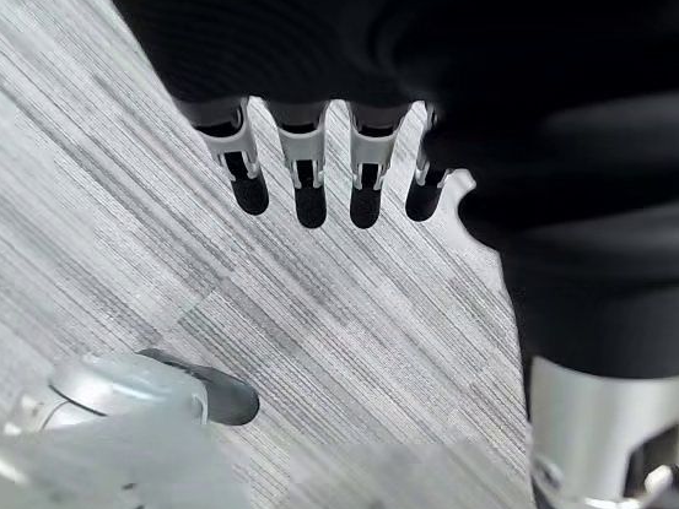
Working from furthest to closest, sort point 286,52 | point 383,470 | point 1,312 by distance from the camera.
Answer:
point 383,470, point 1,312, point 286,52

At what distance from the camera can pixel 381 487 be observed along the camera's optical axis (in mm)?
565

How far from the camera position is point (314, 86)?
7.7 cm

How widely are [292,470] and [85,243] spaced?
1.379 ft

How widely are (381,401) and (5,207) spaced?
0.57 m

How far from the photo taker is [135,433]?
0.26m

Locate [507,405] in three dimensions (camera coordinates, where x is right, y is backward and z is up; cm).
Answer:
(29.4, -65.5, -26.5)

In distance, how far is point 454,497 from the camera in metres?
0.60

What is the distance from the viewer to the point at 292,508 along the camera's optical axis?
0.53 metres

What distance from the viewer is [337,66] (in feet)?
0.23

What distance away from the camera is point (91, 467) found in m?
0.19

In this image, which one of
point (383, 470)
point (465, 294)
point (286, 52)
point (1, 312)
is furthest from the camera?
point (465, 294)

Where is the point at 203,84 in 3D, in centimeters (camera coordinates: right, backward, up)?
(-2.8, -8.2, 3.4)

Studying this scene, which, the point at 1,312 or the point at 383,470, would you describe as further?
the point at 383,470

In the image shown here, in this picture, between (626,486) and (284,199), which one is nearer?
(626,486)

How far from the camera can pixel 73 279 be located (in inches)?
19.46

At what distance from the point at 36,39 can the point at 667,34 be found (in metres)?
0.69

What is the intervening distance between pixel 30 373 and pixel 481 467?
674 mm

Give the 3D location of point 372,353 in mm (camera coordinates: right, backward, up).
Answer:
(52, -595, -158)

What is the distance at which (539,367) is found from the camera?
0.235 feet

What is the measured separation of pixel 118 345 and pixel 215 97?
0.51 metres

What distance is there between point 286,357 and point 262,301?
0.298 ft

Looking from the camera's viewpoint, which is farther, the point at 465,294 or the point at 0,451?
the point at 465,294
